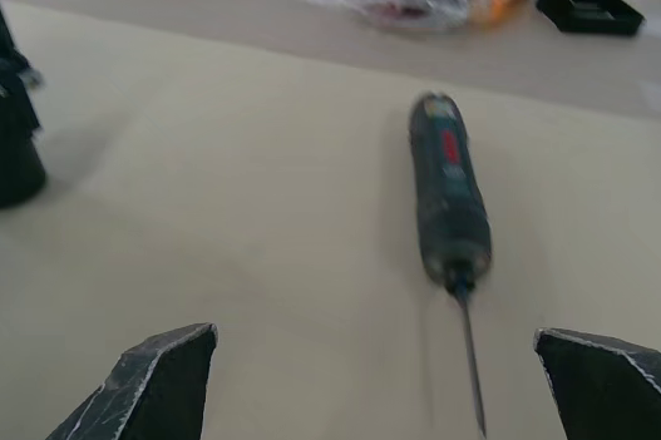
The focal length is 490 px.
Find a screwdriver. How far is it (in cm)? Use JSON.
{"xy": [449, 201], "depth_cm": 26.6}
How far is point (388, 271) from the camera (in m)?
0.269
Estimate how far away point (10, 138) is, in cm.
25.4
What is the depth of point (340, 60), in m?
0.431
